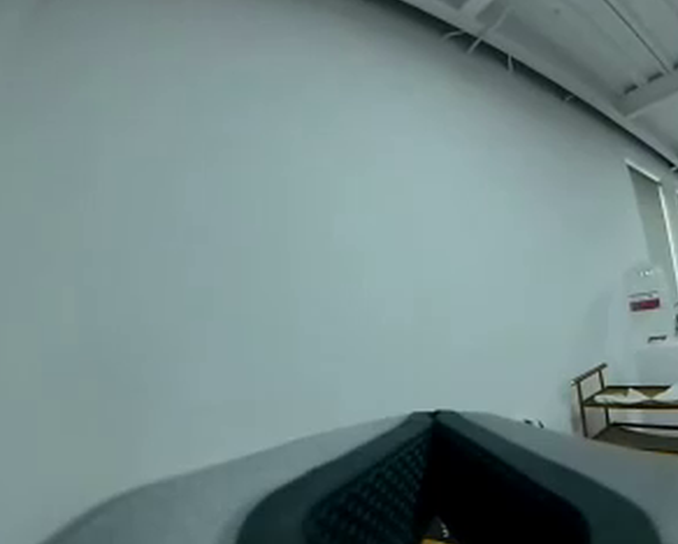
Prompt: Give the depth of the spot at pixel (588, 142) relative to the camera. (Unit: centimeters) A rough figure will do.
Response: approx. 205cm

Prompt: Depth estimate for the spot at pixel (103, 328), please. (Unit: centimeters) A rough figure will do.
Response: approx. 91cm

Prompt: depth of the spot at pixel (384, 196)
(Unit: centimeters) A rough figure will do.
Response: approx. 131cm

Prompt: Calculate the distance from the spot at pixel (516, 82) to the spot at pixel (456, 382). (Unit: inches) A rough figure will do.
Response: approx. 72in

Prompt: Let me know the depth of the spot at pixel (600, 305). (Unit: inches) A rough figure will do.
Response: approx. 69in

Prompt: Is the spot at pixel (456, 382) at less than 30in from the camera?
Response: no

